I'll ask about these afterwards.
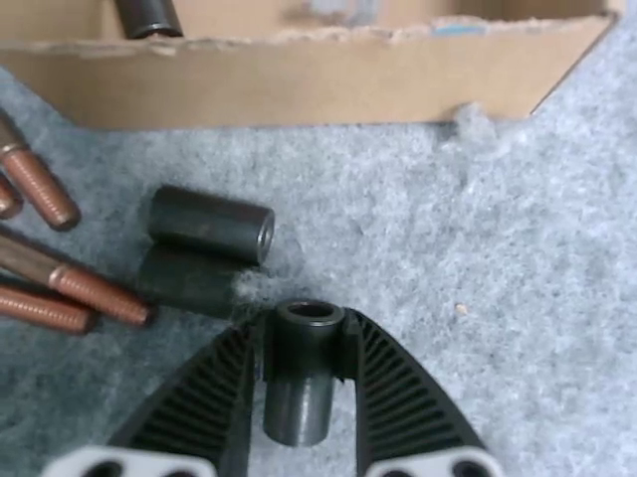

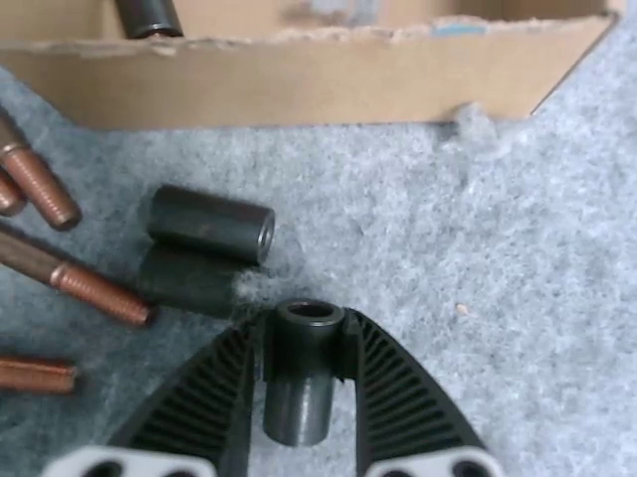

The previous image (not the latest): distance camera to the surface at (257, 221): 128 millimeters.
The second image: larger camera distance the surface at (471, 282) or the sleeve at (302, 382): The surface at (471, 282).
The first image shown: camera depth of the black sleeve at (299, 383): 111 millimeters.
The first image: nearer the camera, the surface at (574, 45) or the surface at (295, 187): The surface at (574, 45).
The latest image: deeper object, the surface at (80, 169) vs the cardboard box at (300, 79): The surface at (80, 169).
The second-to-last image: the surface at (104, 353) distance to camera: 133 millimeters.
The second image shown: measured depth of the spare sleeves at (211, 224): 127 millimeters.
